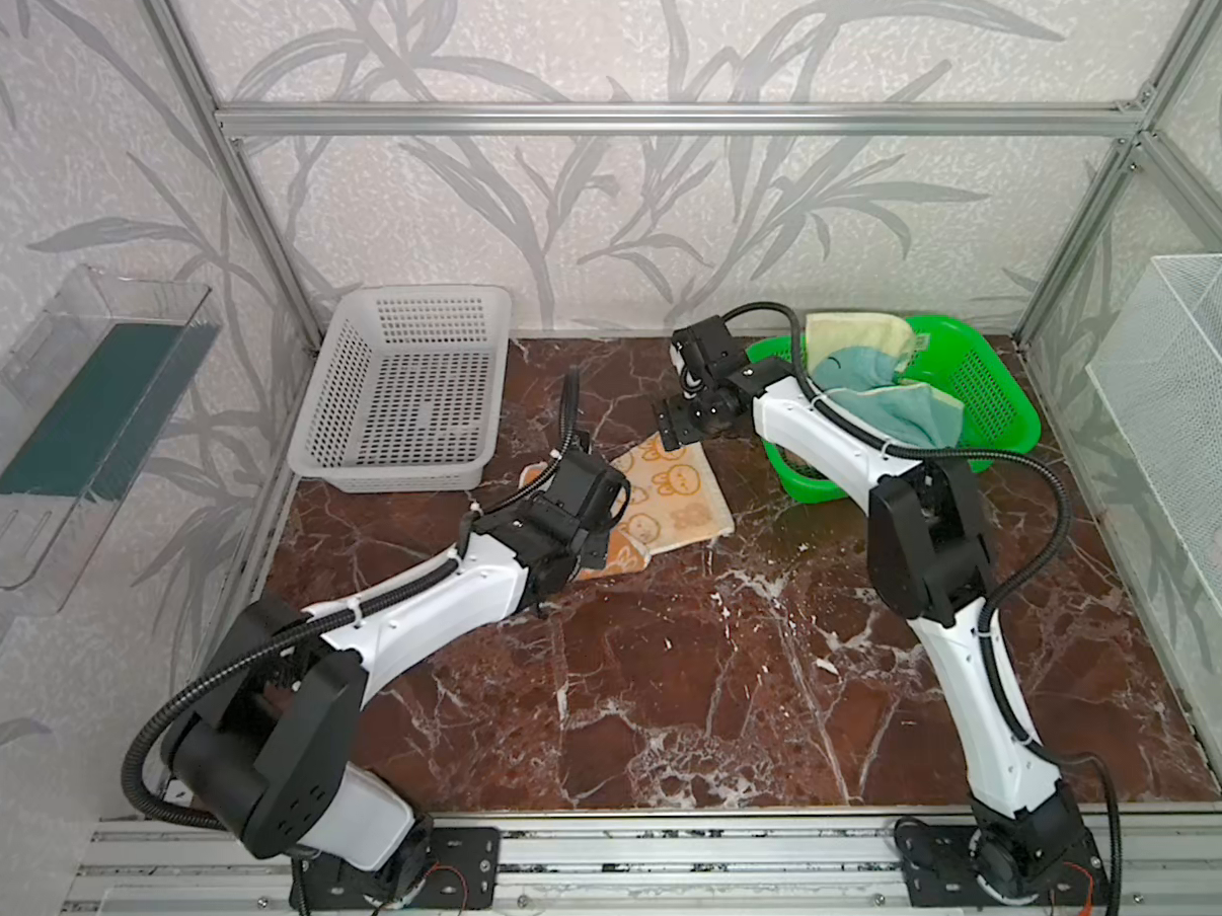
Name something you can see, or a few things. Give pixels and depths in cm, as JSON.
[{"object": "white plastic basket", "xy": [407, 395], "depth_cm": 115.6}]
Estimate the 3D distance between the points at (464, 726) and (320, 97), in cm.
79.8
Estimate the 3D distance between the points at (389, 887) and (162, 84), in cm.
91.1
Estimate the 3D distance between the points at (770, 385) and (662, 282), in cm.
49.1
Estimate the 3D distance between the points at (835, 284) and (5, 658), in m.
1.130
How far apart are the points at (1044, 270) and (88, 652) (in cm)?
137.2
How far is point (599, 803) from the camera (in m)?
0.796
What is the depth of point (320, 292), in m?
1.202
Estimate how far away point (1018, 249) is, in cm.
116.6
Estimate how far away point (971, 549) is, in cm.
63.6
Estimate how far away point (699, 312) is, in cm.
125.3
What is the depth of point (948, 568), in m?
0.627
